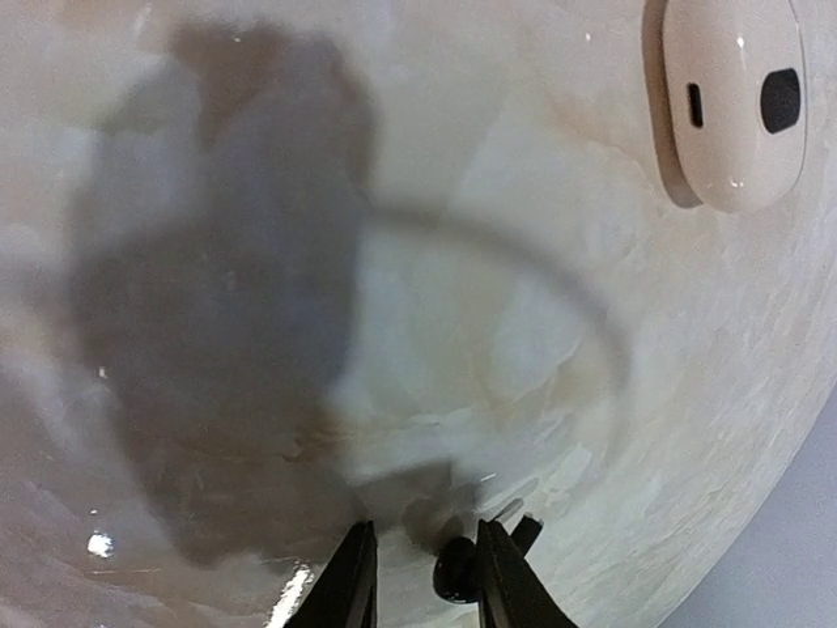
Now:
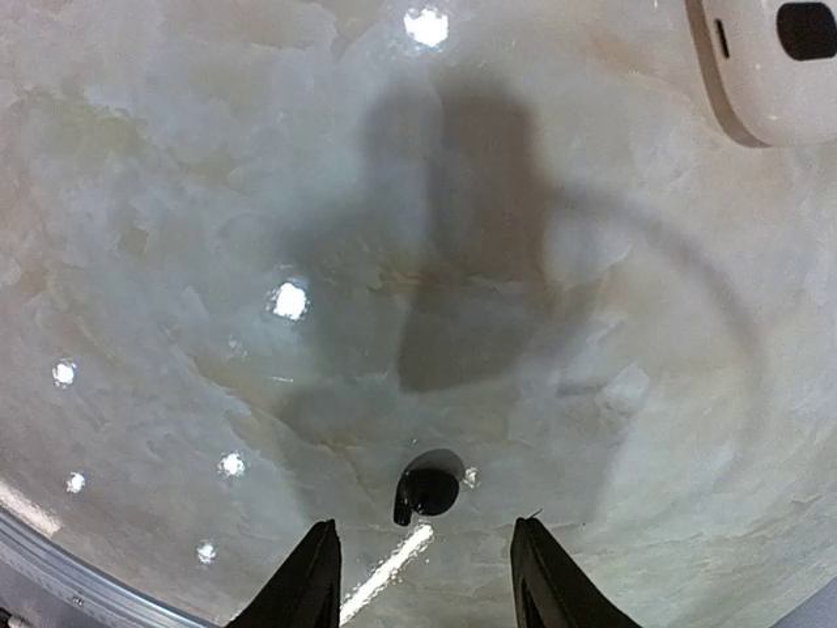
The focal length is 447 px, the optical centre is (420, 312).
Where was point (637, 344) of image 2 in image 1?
[582, 428]
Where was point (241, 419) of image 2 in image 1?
[152, 612]
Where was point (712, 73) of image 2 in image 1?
[665, 138]
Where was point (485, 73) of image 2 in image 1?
[425, 157]
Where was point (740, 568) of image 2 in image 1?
[668, 559]
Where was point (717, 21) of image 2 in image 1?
[690, 86]
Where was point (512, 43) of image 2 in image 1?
[459, 112]
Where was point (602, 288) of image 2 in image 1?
[550, 388]
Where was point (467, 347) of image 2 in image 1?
[410, 487]
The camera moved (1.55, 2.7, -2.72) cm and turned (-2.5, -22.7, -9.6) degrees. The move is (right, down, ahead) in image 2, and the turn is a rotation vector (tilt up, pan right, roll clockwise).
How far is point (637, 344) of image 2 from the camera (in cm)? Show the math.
Same point in image 1: (582, 428)
Lens distortion: too large to triangulate
Depth: about 11.4 cm
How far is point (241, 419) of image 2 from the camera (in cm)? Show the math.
Same point in image 1: (152, 612)
Lens distortion: too large to triangulate
Depth: about 13.1 cm
